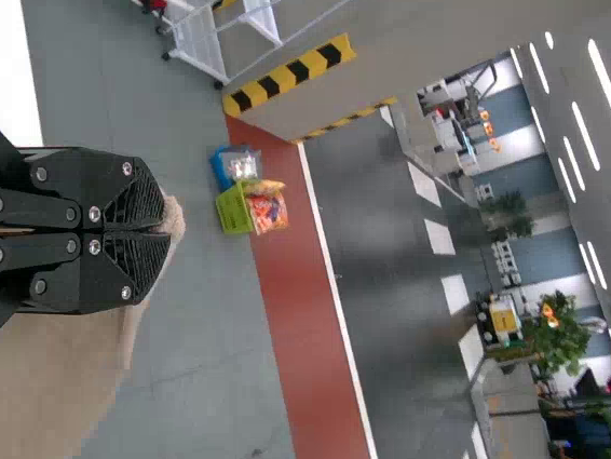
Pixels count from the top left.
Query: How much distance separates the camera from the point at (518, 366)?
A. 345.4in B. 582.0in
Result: A.
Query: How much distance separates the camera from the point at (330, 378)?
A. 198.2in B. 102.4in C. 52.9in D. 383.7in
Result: B.
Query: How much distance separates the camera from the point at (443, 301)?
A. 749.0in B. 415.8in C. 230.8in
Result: C.
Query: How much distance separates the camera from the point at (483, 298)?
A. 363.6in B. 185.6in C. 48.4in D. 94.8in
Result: A.
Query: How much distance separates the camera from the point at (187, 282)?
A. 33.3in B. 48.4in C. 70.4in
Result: C.
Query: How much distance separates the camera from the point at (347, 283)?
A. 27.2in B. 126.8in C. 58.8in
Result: B.
